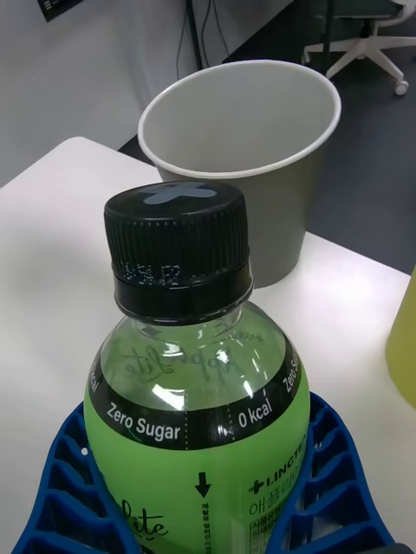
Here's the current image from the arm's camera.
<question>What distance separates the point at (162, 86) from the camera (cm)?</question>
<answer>207.7</answer>
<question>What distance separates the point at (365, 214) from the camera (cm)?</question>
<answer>142.6</answer>
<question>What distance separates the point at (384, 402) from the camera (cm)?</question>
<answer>38.0</answer>
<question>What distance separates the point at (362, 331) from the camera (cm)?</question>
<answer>43.1</answer>
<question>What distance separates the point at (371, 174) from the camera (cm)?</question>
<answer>154.6</answer>
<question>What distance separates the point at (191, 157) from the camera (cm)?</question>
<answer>46.6</answer>
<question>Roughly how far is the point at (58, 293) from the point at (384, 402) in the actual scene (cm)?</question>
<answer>48.5</answer>
